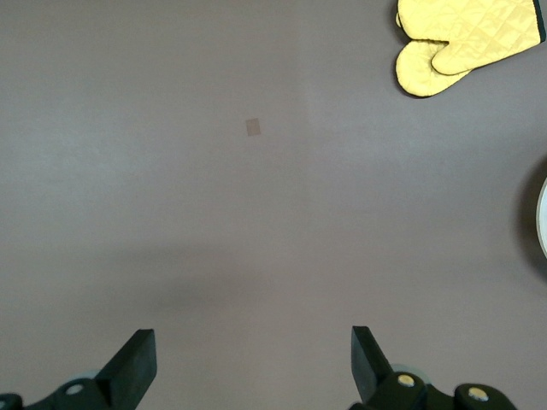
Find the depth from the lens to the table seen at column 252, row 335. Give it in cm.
around 63.2 centimetres
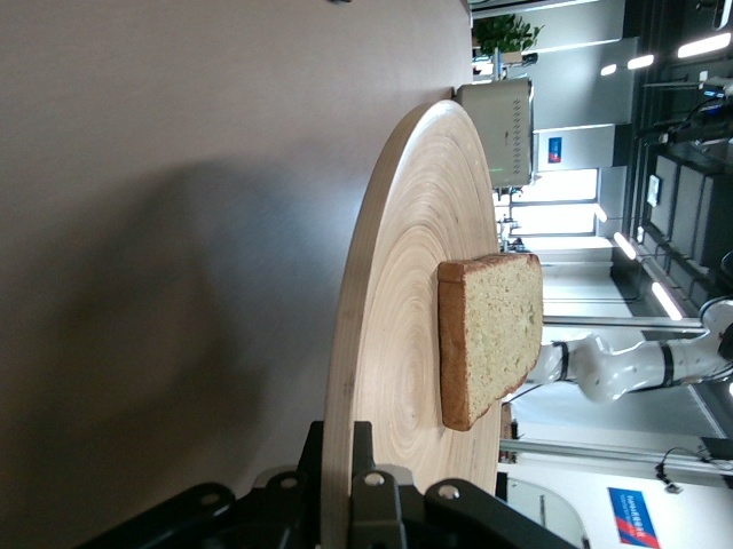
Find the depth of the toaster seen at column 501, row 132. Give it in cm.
around 99.7 centimetres
